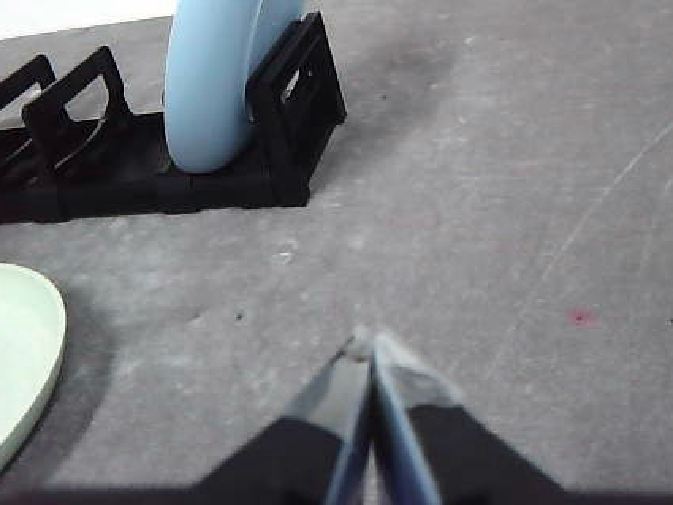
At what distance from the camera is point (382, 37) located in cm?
61.6

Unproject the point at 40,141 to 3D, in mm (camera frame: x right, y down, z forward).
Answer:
(-180, -68, 445)

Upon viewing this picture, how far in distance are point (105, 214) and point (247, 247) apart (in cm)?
12.0

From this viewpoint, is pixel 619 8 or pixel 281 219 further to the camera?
pixel 619 8

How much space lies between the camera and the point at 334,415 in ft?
0.322

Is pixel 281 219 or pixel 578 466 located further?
pixel 281 219

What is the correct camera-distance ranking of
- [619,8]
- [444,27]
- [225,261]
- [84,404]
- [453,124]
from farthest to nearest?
[444,27] > [619,8] > [453,124] > [225,261] > [84,404]

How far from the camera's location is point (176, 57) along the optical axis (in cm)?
33.7

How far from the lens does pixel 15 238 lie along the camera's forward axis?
46.9 cm

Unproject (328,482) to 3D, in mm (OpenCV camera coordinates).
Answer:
(-1, 26, 83)

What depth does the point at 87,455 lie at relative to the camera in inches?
11.97

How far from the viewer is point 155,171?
1.593ft

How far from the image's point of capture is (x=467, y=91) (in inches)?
19.47

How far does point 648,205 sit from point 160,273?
0.846 feet

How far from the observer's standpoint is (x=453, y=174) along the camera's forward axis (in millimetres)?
409

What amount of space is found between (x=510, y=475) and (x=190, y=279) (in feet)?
1.050

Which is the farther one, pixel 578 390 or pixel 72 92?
pixel 72 92

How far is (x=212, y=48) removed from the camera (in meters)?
0.343

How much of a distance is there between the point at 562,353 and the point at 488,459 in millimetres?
210

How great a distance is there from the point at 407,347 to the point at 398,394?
205mm

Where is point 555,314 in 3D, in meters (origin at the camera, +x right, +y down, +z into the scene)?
(0.093, 0.026, 0.302)

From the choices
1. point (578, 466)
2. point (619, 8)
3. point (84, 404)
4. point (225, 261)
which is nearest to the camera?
point (578, 466)

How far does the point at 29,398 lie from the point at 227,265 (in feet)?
0.369
